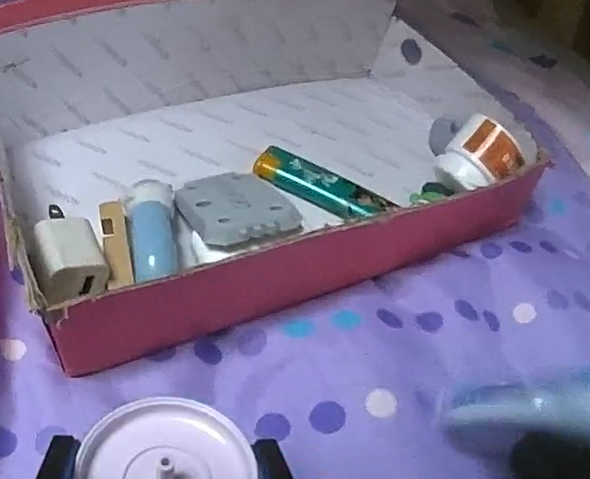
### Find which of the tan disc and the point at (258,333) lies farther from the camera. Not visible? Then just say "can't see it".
can't see it

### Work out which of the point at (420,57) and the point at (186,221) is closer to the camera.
point at (186,221)

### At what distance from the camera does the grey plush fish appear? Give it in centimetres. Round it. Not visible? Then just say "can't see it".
can't see it

